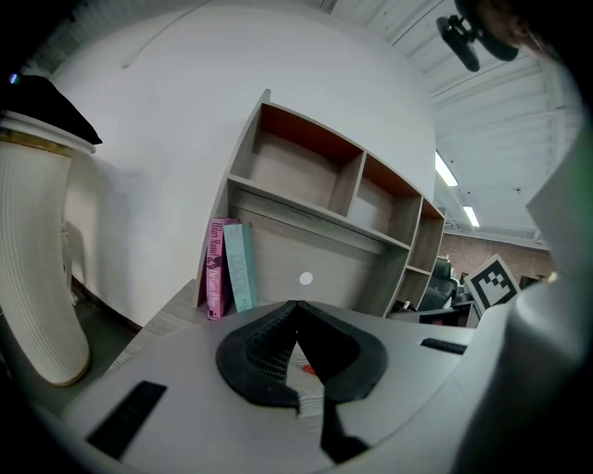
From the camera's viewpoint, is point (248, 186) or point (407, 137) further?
point (407, 137)

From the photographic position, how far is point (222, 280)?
28.2cm

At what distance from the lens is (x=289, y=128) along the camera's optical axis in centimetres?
34.6

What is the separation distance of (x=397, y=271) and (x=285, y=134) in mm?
611

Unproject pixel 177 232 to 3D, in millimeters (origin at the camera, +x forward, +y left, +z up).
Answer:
(369, 374, 4)

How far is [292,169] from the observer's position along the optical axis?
0.43m

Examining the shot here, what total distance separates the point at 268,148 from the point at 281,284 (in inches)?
18.02

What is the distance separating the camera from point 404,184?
0.41 metres

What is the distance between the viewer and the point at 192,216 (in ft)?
1.23

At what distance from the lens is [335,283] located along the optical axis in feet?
1.69

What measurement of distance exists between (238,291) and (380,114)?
891 millimetres

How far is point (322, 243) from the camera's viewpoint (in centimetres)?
48.0

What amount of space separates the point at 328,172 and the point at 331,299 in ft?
1.58

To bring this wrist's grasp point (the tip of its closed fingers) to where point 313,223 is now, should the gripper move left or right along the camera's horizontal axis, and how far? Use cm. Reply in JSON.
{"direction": "right", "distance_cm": 5.3}

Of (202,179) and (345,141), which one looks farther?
(202,179)

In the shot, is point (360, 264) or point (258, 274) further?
point (360, 264)

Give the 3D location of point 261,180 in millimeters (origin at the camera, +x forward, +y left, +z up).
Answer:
(414, 103, 166)

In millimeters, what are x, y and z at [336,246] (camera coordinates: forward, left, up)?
(493, -151, -46)

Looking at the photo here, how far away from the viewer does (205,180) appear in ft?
1.22

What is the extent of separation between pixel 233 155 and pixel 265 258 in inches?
12.26

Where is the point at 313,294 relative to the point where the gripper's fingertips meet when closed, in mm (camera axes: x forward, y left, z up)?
(392, -63, -177)

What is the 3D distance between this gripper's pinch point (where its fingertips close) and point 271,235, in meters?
0.34

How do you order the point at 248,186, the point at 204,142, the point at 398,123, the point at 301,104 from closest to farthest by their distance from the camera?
the point at 248,186, the point at 204,142, the point at 301,104, the point at 398,123

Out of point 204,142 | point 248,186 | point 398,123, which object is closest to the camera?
point 248,186

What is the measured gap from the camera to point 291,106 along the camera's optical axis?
39.4 cm

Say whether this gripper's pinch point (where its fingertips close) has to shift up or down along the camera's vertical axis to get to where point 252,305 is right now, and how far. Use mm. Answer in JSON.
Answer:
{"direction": "down", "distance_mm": 108}

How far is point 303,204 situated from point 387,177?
34.0 centimetres
